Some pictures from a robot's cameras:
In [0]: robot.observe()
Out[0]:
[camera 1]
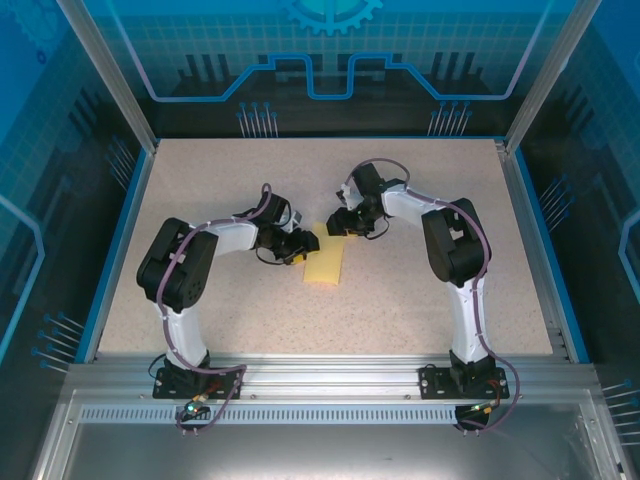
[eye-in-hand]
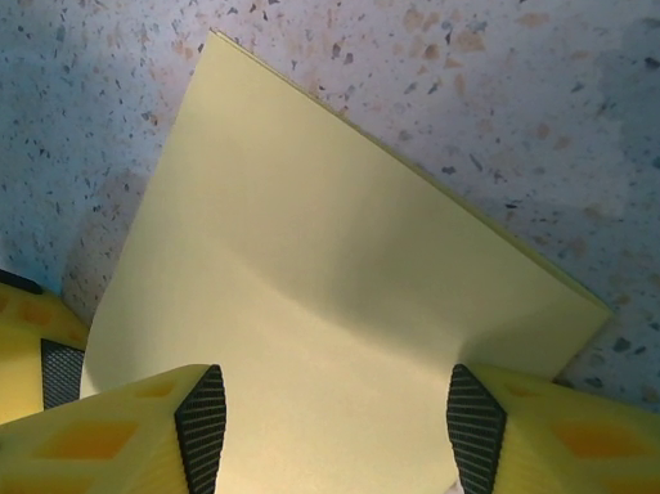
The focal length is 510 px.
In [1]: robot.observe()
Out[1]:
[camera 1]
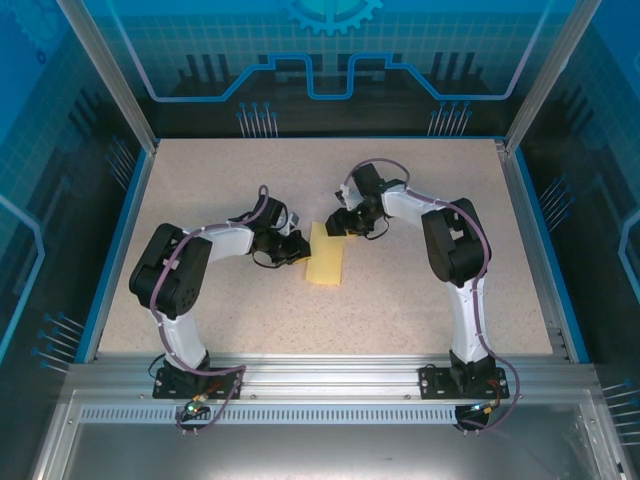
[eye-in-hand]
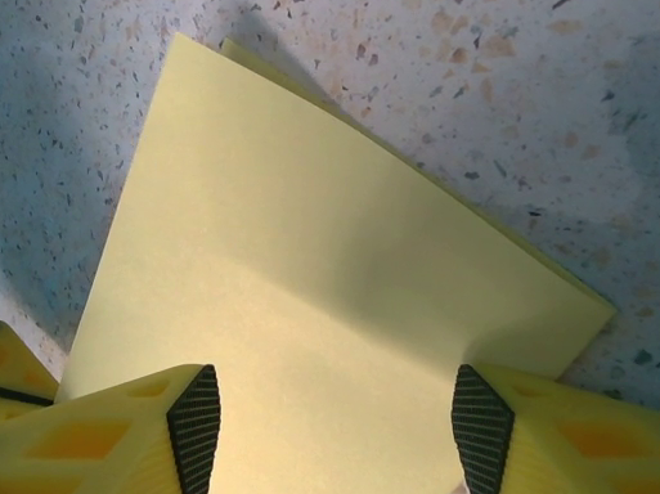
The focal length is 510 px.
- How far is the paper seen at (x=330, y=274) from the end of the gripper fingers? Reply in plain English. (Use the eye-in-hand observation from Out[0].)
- Around 0.9 in, I'd say.
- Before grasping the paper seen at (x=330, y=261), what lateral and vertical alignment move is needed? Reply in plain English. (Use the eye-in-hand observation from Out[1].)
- Go 0.1 in to the left and 0.6 in up.
